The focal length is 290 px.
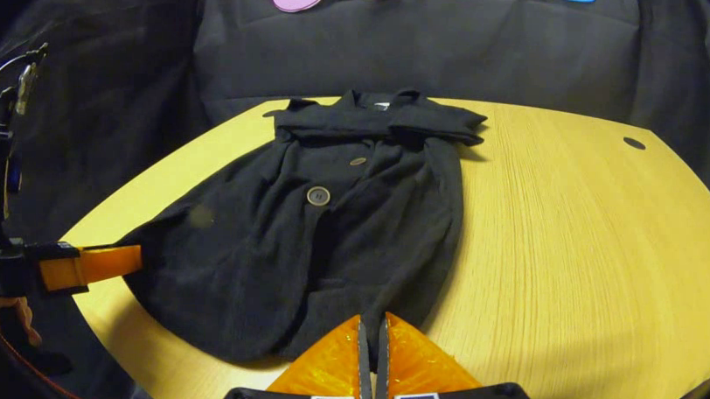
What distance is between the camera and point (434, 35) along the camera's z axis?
0.59 metres

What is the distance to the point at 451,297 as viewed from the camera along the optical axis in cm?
18.2

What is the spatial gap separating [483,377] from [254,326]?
14.9cm

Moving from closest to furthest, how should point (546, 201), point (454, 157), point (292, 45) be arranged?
point (546, 201) < point (454, 157) < point (292, 45)

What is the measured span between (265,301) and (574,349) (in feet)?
0.70

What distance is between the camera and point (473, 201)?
0.892 ft

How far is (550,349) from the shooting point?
0.418 feet

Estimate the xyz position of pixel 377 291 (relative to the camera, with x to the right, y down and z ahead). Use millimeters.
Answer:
(14, 68, 179)

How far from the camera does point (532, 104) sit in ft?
1.87

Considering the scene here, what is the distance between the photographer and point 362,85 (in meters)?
0.77

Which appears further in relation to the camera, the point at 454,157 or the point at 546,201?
the point at 454,157

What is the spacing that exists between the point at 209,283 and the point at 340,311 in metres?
0.10

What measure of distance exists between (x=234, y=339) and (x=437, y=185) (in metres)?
0.24

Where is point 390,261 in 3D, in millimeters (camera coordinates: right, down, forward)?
(27, 52, 210)

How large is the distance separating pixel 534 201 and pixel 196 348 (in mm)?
340

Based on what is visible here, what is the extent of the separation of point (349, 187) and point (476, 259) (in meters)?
0.14

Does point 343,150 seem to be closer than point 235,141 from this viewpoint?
Yes

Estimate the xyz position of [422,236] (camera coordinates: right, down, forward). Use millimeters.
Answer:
(53, 32, 220)

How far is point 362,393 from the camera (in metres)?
0.07

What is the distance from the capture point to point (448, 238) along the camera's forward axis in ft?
0.71

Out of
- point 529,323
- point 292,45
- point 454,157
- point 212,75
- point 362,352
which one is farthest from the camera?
point 212,75

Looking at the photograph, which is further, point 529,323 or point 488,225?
point 488,225

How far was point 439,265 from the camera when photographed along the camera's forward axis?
19.5cm
